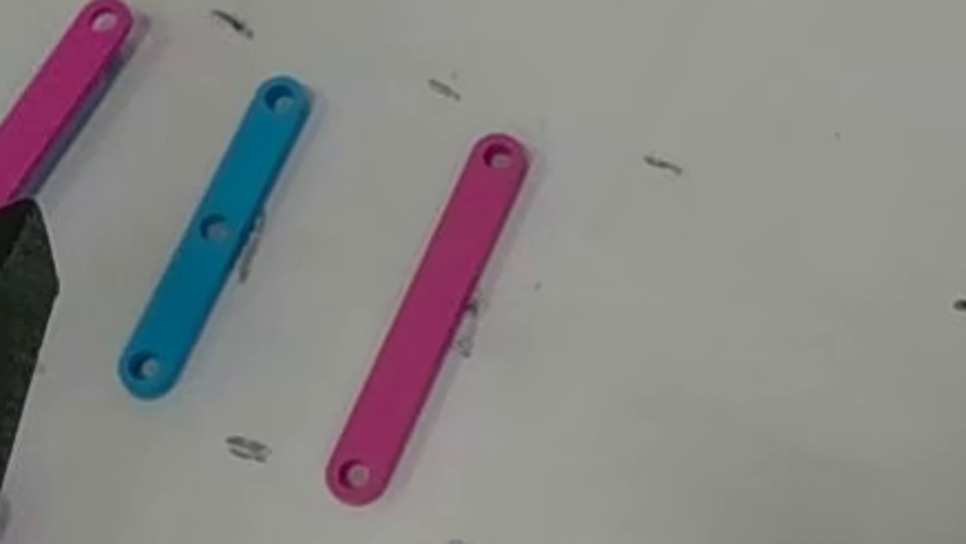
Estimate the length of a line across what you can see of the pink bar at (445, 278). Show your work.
Physical size: about 13.0 cm
Edges: (345, 503), (510, 135)
Size in pixels = sqrt((510 - 345)^2 + (503 - 135)^2) = 403 px
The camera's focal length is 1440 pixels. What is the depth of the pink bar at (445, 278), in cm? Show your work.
Depth = focal length * physical size / size in pixels = 1440 * 13.0 / 403 = 46.5 cm
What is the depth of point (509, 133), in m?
0.476
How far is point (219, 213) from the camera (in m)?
0.467
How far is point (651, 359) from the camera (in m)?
0.437
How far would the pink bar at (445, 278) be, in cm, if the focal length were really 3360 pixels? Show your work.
Depth = focal length * physical size / size in pixels = 3360 * 13.0 / 403 = 108.4 cm
